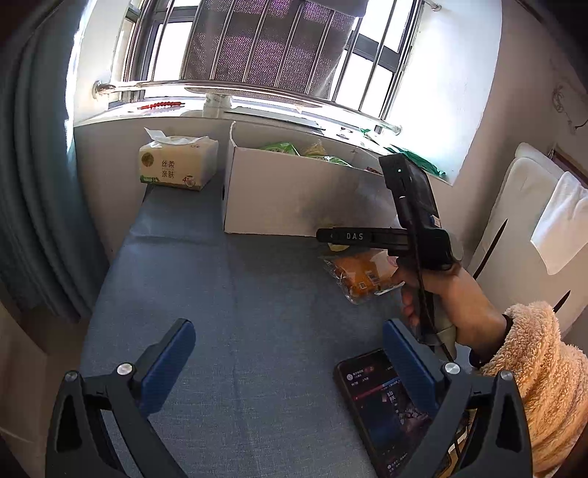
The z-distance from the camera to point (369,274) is 28.7 cm.
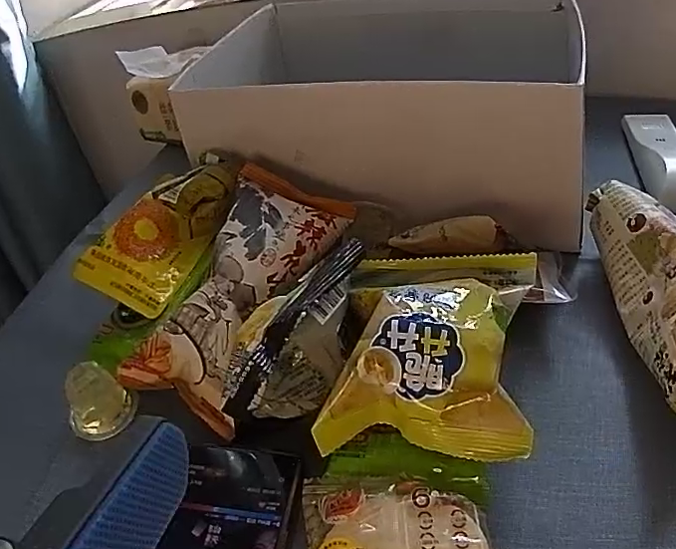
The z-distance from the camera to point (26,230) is 79.0 cm.
